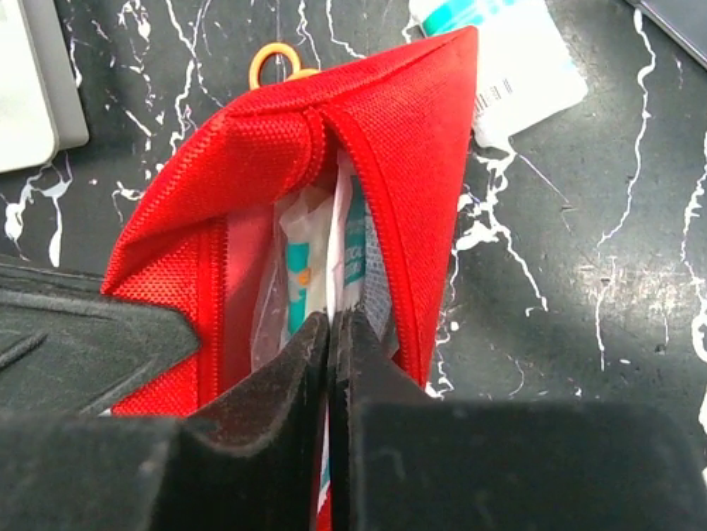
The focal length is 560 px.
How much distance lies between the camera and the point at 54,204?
0.298 metres

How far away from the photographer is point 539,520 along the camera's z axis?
3.0 centimetres

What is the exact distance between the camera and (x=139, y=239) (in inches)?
4.88

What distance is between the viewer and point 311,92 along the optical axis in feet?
0.385

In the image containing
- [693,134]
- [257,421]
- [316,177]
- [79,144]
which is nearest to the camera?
[257,421]

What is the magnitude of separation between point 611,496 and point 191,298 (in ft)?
0.405

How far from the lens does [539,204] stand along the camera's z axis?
246mm

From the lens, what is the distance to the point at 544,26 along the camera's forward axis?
195 mm

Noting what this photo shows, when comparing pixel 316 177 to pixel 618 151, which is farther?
pixel 618 151

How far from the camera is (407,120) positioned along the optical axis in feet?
0.438

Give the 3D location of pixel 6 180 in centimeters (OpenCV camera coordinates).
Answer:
(-18.8, -4.6, 30.1)

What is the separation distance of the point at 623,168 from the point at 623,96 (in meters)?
0.030

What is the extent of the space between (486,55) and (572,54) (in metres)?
0.056

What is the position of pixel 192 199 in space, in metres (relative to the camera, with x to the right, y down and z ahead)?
(-0.034, -0.014, 0.116)

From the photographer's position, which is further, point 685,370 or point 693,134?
point 685,370

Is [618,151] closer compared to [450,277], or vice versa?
[618,151]

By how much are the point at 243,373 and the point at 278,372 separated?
66 millimetres

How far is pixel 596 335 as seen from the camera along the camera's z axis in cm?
25.4

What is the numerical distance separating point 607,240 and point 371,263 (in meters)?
0.144

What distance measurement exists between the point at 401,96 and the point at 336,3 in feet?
0.434

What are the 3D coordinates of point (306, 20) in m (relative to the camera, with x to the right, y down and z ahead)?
(-0.021, -0.110, 0.248)

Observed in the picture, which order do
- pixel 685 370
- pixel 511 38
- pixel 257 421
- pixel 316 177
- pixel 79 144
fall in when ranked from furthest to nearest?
pixel 79 144, pixel 685 370, pixel 511 38, pixel 316 177, pixel 257 421

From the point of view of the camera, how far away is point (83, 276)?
0.144m
